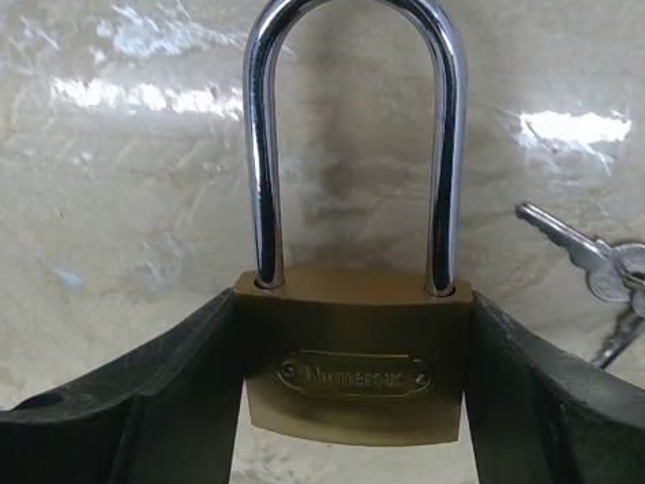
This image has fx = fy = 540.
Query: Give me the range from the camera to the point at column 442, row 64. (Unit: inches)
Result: 4.1
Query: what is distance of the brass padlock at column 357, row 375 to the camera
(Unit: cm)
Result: 13.1
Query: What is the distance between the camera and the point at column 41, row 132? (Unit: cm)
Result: 14.8
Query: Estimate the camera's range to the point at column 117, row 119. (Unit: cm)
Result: 14.2
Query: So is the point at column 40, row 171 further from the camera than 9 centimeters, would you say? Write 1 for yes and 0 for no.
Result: 1
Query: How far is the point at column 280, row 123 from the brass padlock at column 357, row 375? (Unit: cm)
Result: 6.6
